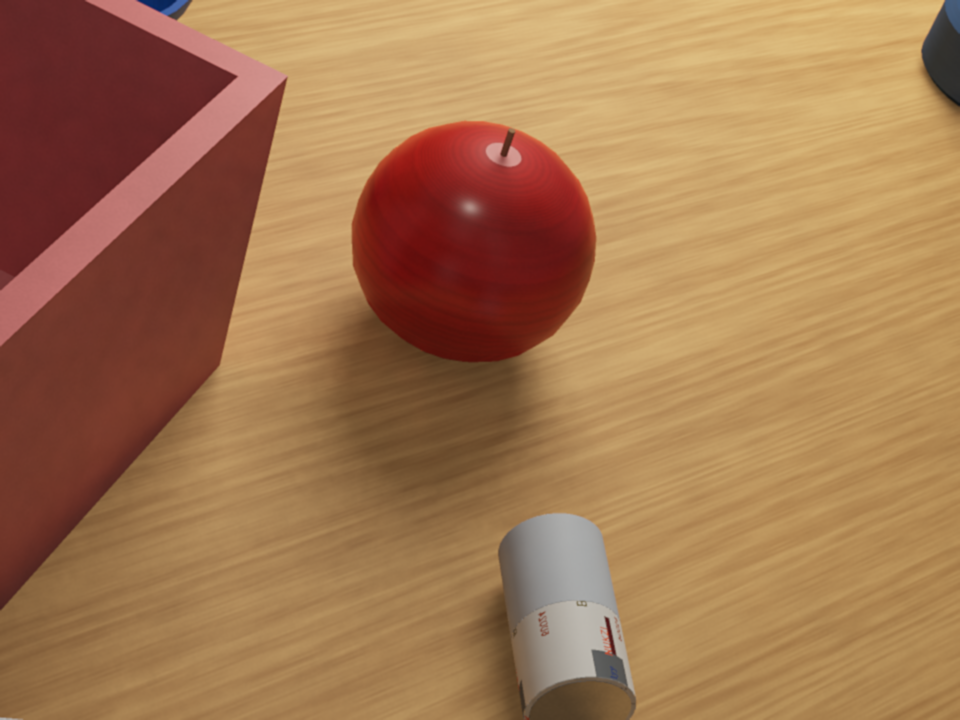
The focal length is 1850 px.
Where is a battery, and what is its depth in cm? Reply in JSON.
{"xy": [564, 621], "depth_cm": 53.5}
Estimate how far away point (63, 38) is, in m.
0.550
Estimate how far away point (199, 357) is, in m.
0.591
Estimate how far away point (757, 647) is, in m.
0.591
